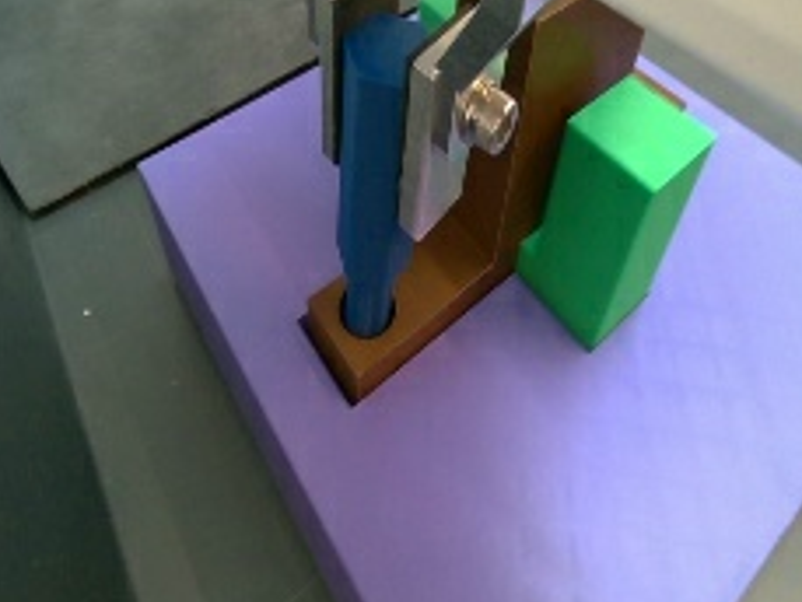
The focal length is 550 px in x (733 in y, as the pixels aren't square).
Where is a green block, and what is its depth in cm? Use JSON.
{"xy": [632, 162], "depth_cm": 15.3}
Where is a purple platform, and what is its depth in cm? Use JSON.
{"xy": [527, 523], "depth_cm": 15.7}
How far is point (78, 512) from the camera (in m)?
0.20
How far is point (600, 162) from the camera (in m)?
0.16
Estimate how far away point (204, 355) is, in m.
0.25
